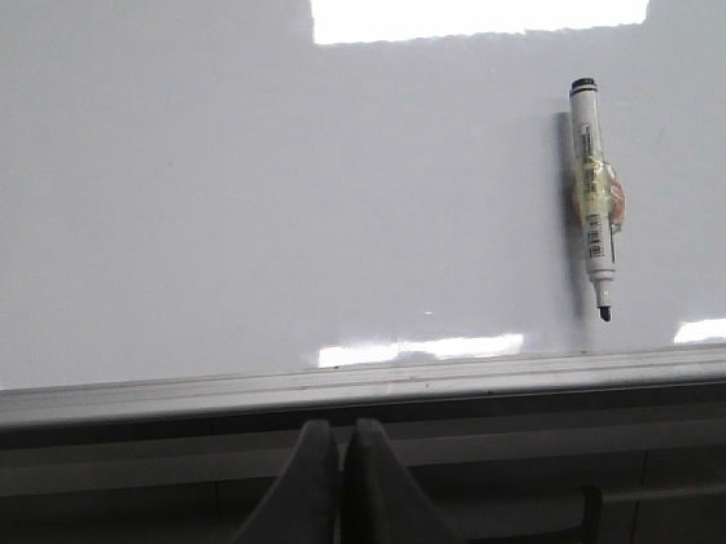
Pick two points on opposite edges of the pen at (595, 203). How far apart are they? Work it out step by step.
Real size: about 13.7 cm
Edges: (584, 78), (607, 320)
Size in pixels = sqrt((607 - 584)^2 + (320 - 78)^2) = 243 px
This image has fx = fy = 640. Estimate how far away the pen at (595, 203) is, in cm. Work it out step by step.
Depth = focal length * real size / size in pixels = 640 * 13.7 / 243 = 36.1 cm
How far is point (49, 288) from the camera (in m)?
0.336
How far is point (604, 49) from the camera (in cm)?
38.4
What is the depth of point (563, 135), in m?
0.373
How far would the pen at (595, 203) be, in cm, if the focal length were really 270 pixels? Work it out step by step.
Depth = focal length * real size / size in pixels = 270 * 13.7 / 243 = 15.2 cm
